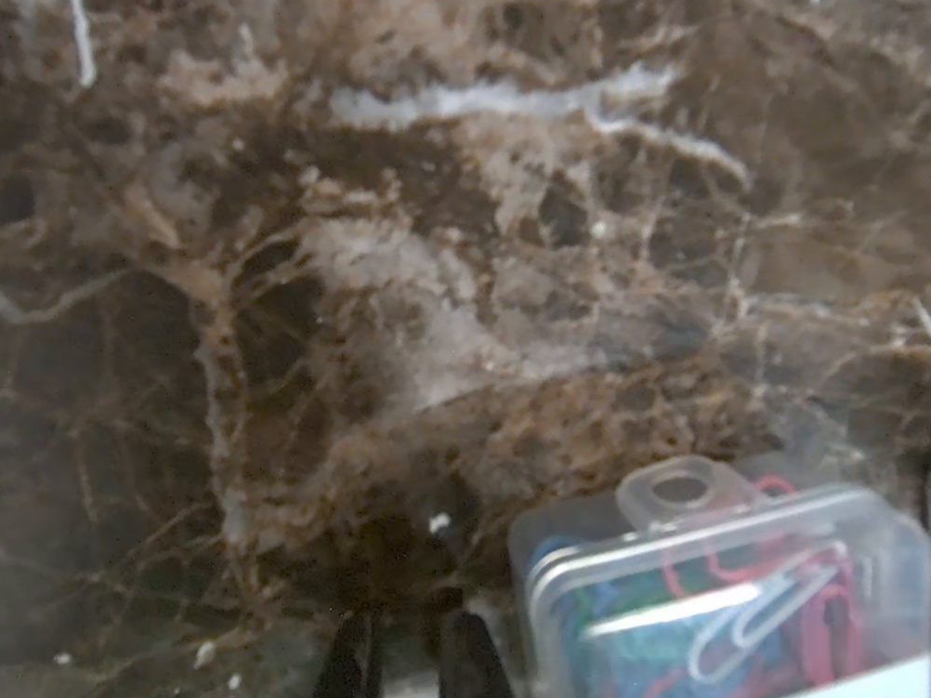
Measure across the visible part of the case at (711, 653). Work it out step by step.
True size ≈ 5.2 cm
Endpoints: (529, 653), (930, 653)
Apparent size = 930 − 529 = 401 px
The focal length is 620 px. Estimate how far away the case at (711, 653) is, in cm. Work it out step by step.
Distance = focal length × true size ÷ apparent size = 620 × 5.2 ÷ 401 = 8.0 cm
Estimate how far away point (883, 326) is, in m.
0.10
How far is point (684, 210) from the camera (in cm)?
9.1
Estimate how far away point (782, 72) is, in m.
0.09
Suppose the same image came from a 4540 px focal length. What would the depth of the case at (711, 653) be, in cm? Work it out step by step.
Distance = focal length × true size ÷ apparent size = 4540 × 5.2 ÷ 401 = 58.9 cm
